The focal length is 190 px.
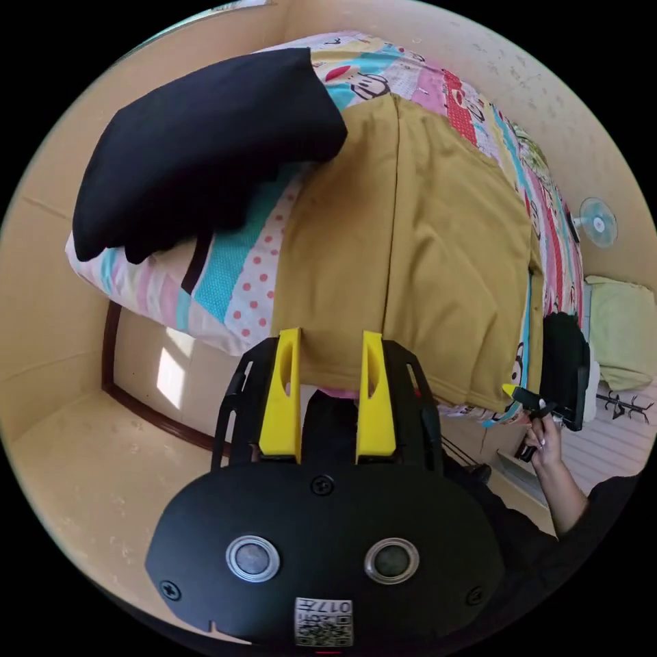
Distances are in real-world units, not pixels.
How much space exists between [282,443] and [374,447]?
0.033m

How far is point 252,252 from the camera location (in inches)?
7.14

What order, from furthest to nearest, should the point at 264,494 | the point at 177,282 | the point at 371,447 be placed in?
the point at 177,282 > the point at 371,447 > the point at 264,494

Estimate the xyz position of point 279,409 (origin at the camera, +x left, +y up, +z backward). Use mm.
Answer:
(22, -30, -75)

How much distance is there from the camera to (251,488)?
43 millimetres

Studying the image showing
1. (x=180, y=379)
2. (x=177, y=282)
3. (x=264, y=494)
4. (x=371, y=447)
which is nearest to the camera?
(x=264, y=494)

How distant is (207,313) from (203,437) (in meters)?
0.925

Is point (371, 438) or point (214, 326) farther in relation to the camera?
point (214, 326)

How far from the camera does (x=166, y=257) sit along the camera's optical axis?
0.524 ft

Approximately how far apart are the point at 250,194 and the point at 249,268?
9.3cm

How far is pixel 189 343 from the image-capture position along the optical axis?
0.719 meters

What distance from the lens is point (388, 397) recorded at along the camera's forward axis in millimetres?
81

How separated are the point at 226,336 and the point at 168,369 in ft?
2.790

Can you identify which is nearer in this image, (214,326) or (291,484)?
(291,484)

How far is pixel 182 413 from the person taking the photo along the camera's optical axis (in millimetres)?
740

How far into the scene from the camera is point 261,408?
0.074 meters

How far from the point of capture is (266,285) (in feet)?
0.618

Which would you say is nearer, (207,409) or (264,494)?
(264,494)

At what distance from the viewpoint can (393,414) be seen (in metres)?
0.074

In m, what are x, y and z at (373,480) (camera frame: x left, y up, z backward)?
(-0.012, -0.042, -0.047)

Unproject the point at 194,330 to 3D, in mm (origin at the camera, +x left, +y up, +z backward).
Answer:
(161, 6, -191)

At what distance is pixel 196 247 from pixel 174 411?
97.8 cm
